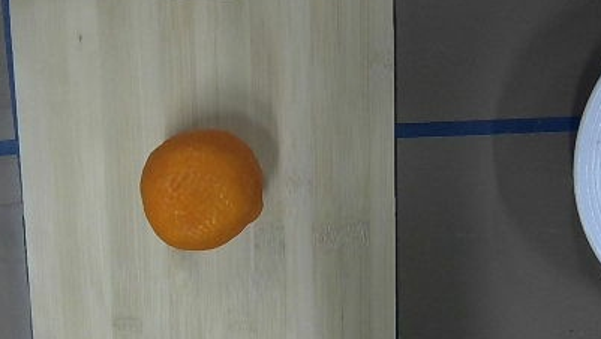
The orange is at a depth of 39 cm.
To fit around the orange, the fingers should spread 7 cm.
